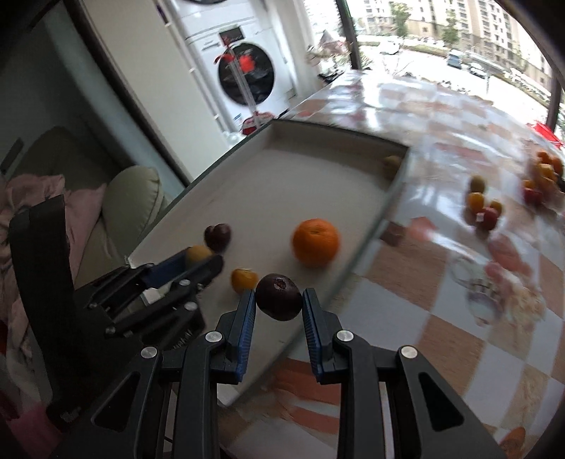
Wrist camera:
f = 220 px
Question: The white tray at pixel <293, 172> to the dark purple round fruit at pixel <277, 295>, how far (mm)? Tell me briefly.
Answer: About 184 millimetres.

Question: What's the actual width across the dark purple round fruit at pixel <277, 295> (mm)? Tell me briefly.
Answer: Maybe 28 millimetres.

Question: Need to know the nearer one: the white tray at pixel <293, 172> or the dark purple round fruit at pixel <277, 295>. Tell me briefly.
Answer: The dark purple round fruit is closest.

